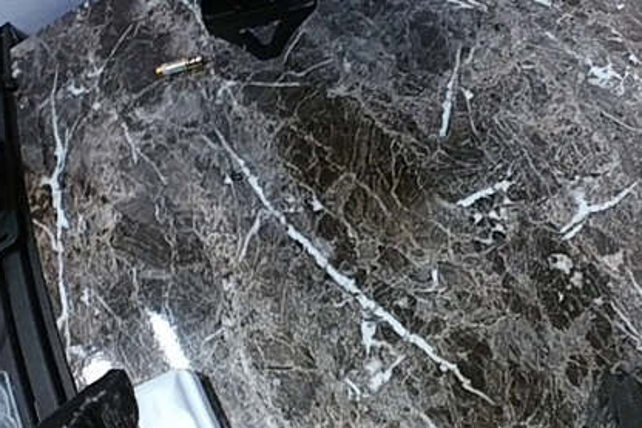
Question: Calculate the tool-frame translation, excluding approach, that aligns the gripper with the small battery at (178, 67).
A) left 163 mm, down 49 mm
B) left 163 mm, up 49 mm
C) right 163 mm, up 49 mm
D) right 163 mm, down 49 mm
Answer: A

